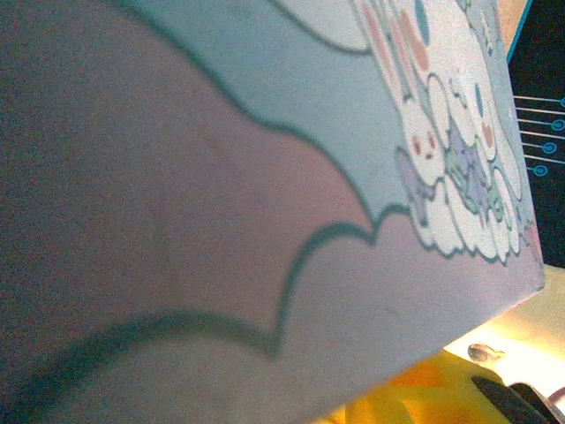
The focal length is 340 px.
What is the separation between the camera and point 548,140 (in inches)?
20.76

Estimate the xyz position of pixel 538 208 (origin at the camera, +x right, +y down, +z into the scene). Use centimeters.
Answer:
(39.6, -0.4, 52.5)

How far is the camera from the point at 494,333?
0.357m

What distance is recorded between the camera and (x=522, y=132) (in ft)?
1.806

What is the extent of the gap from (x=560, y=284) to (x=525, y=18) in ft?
1.526

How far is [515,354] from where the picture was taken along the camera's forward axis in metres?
0.345

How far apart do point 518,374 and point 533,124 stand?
396 mm

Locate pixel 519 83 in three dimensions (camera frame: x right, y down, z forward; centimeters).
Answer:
(39.1, -21.1, 56.1)

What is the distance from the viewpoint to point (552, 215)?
514 millimetres

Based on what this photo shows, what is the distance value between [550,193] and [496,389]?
1.951ft

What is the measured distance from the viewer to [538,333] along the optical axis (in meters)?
0.335

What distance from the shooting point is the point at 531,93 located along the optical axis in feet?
1.804

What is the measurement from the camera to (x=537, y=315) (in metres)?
0.343

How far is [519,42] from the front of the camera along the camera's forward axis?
0.568 meters

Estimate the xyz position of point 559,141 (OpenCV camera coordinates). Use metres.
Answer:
(0.423, -0.107, 0.520)
